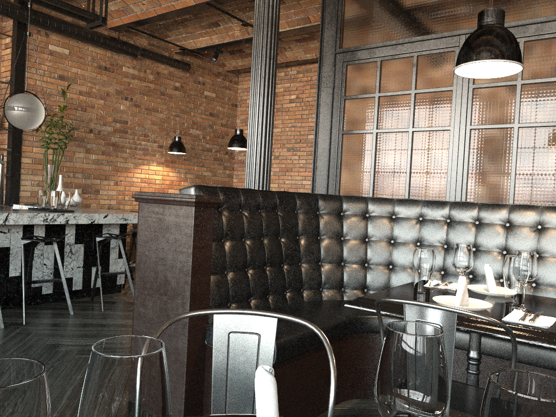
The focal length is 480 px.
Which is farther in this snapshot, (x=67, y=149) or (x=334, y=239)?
(x=67, y=149)

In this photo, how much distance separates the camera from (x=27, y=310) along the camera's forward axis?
174 inches

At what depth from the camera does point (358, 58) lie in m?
4.11

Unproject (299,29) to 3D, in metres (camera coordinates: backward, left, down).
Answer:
(-6.56, -0.30, -2.45)

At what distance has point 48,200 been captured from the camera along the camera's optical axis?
502cm

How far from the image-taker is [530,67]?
11.0 feet

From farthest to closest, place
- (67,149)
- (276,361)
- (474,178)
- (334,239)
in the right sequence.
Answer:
(67,149), (474,178), (334,239), (276,361)

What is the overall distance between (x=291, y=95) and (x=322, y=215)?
18.6ft

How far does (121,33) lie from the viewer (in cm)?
719

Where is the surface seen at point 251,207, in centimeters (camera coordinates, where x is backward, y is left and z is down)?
(-288, 16, -1)

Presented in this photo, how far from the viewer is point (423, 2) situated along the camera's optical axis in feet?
12.5

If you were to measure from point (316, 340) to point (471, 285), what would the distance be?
83cm

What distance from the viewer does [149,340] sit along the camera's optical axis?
52cm

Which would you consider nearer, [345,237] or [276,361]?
[276,361]

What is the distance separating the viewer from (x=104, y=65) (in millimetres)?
7008

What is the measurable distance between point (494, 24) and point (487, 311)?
4.00 ft

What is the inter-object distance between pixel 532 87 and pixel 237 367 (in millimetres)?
3052

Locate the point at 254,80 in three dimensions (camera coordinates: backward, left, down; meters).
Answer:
(-3.67, 0.18, -0.97)

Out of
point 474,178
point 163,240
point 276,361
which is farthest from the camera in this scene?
point 474,178

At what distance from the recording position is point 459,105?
11.8 ft

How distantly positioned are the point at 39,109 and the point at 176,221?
9.54 feet

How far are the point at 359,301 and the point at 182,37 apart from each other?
6.64m

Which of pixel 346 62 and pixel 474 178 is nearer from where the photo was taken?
pixel 474 178
